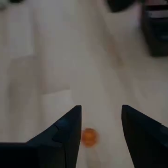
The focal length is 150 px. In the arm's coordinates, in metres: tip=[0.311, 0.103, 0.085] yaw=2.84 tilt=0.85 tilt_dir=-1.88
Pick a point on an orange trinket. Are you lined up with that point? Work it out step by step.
Orange trinket: pixel (89, 137)
Going straight down, the gripper lands at: (94, 135)
Offset right in the image ~ -0.006 m
Offset up in the image ~ -0.003 m
Image right, in the arm's axes = (cos(yaw), sin(yaw)) = (cos(2.84), sin(2.84)) = (-0.955, 0.297)
Image up, in the arm's axes = (-sin(yaw), cos(yaw)) = (-0.297, -0.955)
Move = offset right * image right + offset up * image up = -0.006 * (-0.955, 0.297) + (-0.003) * (-0.297, -0.955) = (0.007, 0.001) m
Goal = tip + move = (0.311, 0.103) + (0.007, 0.001) = (0.318, 0.104) m
Distance to move = sqrt(0.007**2 + 0.001**2) = 0.007 m
Lined up (within 0.02 m)? 0.007 < 0.02, so yes
